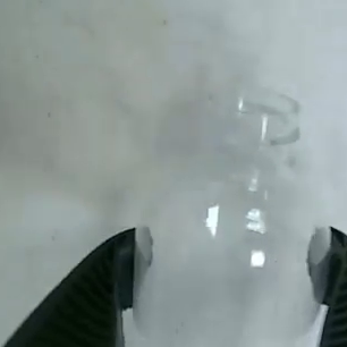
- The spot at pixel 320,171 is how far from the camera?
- 13.0 centimeters
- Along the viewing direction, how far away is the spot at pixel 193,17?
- 12.1 centimeters
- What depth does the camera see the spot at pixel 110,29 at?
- 12.5 centimeters
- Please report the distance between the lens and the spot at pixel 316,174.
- 13.0 centimeters
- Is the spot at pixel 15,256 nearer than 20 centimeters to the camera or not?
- Yes
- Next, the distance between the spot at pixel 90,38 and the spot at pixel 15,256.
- 6.8 centimeters
